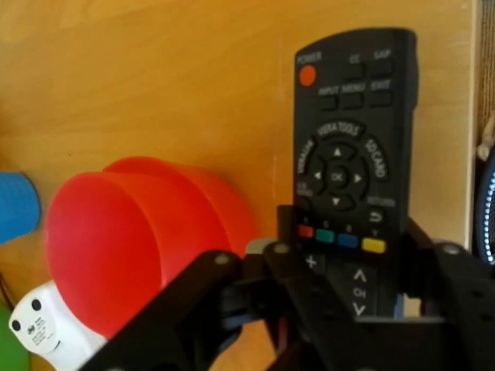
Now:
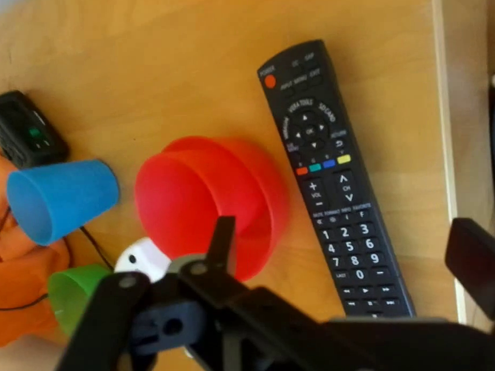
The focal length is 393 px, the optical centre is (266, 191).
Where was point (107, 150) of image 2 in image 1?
[35, 163]
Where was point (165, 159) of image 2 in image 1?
[96, 180]
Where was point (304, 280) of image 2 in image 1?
[260, 362]
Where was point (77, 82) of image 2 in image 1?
[13, 77]
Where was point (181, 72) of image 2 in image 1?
[143, 79]
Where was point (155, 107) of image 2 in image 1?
[103, 118]
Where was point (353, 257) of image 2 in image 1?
hidden
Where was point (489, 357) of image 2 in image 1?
on the gripper
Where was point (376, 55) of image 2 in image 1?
hidden
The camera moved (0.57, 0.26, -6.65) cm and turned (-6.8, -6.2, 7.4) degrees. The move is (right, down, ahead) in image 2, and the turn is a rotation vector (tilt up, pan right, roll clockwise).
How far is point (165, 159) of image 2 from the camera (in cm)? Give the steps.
In image 1: (96, 180)
Lens distortion: small
Corrected for the turn = (96, 180) rotated by (6.8, 6.2, -7.4) degrees = (140, 153)
Parallax in x = 140 − 165 = -25 px
Pixels from centre = 140 − 266 = -126 px
Depth = (focal length × move right − pixels from centre × move ahead) / parallax = (393 × 0.57 − (-126) × (-6.65)) / (-25) = (224.01 − 837.9) / (-25) = -613.89 / (-25) = 24.6 cm
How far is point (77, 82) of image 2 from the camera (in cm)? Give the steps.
In image 1: (13, 77)
Lens distortion: small
Corrected for the turn = (13, 77) rotated by (6.8, 6.2, -7.4) degrees = (47, 64)
Parallax in x = 47 − 77 = -30 px
Pixels from centre = 47 − 266 = -219 px
Depth = (focal length × move right − pixels from centre × move ahead) / parallax = (393 × 0.57 − (-219) × (-6.65)) / (-30) = (224.01 − 1456.35) / (-30) = -1232.34 / (-30) = 41.1 cm
